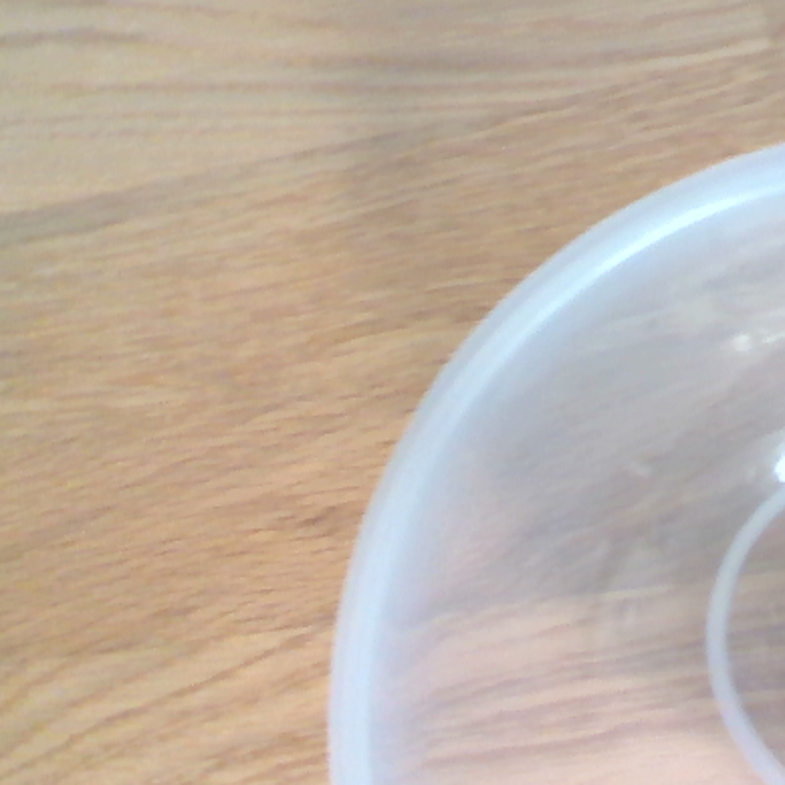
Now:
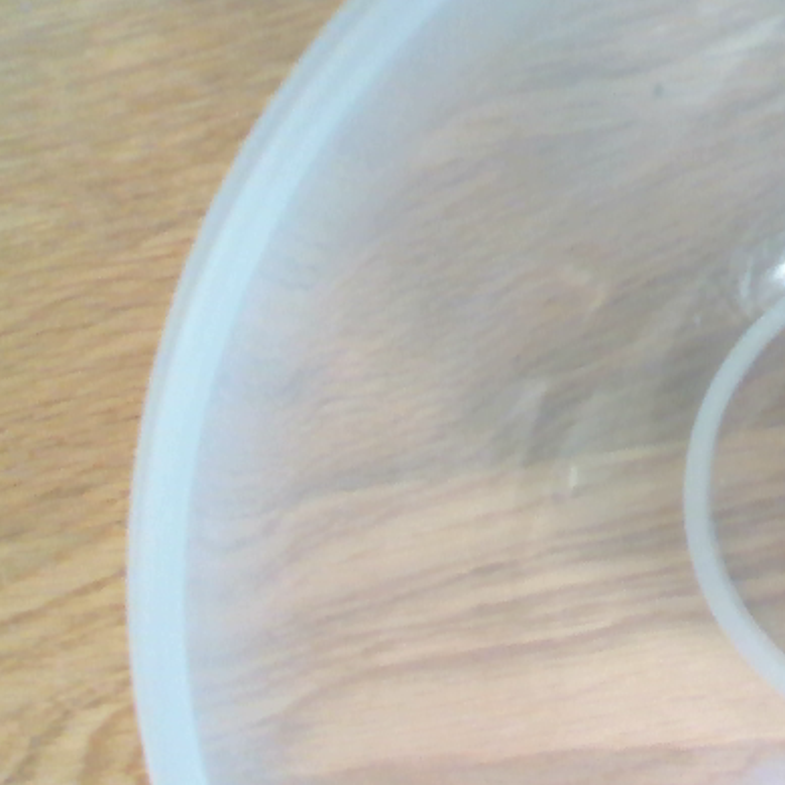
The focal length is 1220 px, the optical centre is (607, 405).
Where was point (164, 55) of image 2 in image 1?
[280, 280]
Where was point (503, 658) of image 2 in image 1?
[517, 758]
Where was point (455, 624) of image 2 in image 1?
[480, 728]
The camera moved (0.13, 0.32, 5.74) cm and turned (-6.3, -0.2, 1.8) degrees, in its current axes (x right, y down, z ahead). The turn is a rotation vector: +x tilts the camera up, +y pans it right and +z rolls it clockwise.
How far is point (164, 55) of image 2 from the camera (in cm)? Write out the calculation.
Match in image 1: (280, 280)
Lens distortion: small
With the camera's turn undone = (280, 280) rotated by (6.3, 0.2, -1.8) degrees = (273, 153)
Shift in x = 273 - 164 = 109 px
Pixels from centre = 273 - 607 = -334 px
Depth = (focal length * move right - pixels from centre * move ahead) / shift = (1220 * 0.13 - (-334) * 5.74) / 109 = (158.6 - (-1917.16)) / 109 = 2075.76 / 109 = 19.0 cm
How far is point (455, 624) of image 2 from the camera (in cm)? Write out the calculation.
Match in image 1: (480, 728)
Lens distortion: small
With the camera's turn undone = (480, 728) rotated by (6.3, 0.2, -1.8) degrees = (495, 592)
Shift in x = 495 - 455 = 40 px
Pixels from centre = 495 - 607 = -112 px
Depth = (focal length * move right - pixels from centre * move ahead) / shift = (1220 * 0.13 - (-112) * 5.74) / 40 = (158.6 - (-642.88)) / 40 = 801.48 / 40 = 20.0 cm
